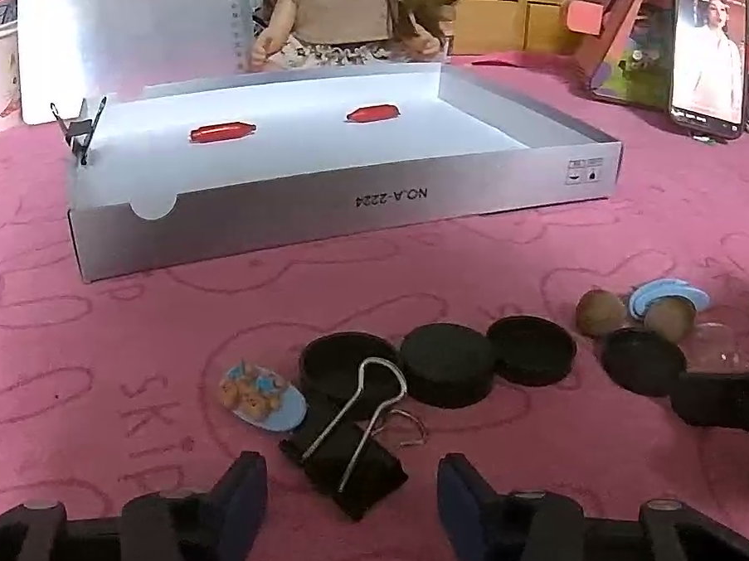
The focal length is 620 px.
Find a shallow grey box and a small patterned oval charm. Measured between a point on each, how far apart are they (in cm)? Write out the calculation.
Shallow grey box: at (359, 200), depth ≈ 29.0 cm
Small patterned oval charm: at (260, 394), depth ≈ 19.0 cm
Gap in the image plane ≈ 8.5 cm
Depth gap = 29.0 - 19.0 = 10.0 cm
Straight-line distance = sqrt(gap in the image plane^2 + depth gap^2) = sqrt(8.5^2 + 10.0^2) = 13.1 cm
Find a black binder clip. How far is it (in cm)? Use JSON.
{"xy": [347, 461], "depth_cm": 17.0}
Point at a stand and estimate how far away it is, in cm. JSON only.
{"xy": [632, 2], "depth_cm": 49.9}
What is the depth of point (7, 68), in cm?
46.1
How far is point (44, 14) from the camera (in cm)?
45.9
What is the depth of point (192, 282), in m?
0.26
